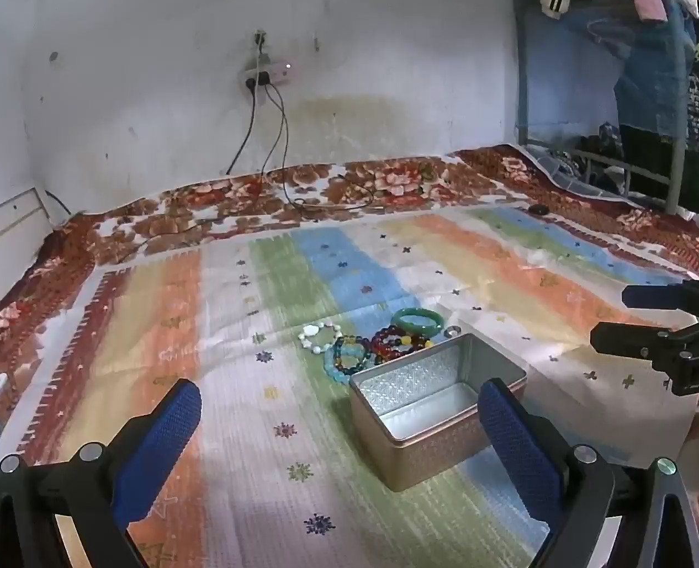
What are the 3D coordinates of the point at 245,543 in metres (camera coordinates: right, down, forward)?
(-0.079, 0.203, 0.199)

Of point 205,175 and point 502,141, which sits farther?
point 502,141

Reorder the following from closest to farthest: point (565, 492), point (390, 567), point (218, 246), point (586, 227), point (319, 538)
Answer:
point (565, 492) → point (390, 567) → point (319, 538) → point (218, 246) → point (586, 227)

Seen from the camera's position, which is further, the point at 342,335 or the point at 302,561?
the point at 342,335

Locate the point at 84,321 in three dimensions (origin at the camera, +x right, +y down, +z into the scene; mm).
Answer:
(-500, 70, 496)

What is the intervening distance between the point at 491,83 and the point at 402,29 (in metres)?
0.50

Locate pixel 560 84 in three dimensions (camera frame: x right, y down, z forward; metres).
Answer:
(1.121, -1.054, 1.302)

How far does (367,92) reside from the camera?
116.4cm

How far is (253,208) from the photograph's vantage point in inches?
39.54

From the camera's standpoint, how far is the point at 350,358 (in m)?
0.42

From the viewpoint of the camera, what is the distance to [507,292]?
0.55 meters

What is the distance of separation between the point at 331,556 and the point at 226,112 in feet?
4.12

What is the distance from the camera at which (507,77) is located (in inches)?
50.52

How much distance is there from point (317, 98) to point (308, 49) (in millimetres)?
199

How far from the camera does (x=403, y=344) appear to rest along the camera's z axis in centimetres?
44.6

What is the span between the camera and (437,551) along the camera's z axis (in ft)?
0.64

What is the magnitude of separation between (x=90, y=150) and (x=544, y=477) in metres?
1.43

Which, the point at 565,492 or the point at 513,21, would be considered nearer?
the point at 565,492

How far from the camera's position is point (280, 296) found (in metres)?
0.56

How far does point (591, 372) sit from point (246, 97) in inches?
48.97

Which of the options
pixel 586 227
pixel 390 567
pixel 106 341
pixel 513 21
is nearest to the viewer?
pixel 390 567

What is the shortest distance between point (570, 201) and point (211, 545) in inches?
53.60

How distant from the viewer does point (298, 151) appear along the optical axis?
47.00 inches
